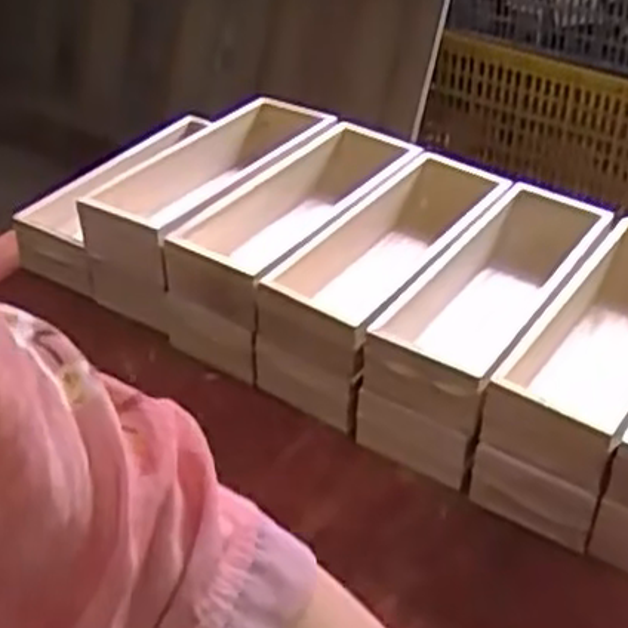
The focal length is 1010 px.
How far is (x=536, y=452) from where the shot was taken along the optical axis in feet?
2.55

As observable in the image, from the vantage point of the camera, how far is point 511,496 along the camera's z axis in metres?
0.81

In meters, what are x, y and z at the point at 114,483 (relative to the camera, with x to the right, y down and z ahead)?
(-0.051, 0.043, 0.264)

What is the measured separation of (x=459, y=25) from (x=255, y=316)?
1258 millimetres

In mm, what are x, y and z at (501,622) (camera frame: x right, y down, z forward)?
(143, 235, 774)

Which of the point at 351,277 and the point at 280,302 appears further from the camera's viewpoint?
the point at 351,277

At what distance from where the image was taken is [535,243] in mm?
1029

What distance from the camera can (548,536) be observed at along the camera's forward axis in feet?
2.67

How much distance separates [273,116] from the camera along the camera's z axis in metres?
1.17

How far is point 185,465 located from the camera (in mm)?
309

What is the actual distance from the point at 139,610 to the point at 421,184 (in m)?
0.84

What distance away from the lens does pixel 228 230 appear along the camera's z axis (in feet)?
3.29

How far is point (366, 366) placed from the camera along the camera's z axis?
84.6 cm

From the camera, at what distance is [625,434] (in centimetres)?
72.1

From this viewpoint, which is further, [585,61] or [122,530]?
[585,61]

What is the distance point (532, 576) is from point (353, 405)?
20.7 cm

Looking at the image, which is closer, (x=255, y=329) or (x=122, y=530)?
(x=122, y=530)

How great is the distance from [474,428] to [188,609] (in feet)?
1.78

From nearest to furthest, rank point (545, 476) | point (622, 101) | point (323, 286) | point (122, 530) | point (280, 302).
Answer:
point (122, 530), point (545, 476), point (280, 302), point (323, 286), point (622, 101)

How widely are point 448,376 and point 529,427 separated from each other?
2.93 inches

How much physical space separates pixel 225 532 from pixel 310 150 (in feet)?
2.68

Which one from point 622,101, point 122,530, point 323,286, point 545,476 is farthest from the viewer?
point 622,101

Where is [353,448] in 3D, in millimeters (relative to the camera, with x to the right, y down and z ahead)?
(35, 118, 897)
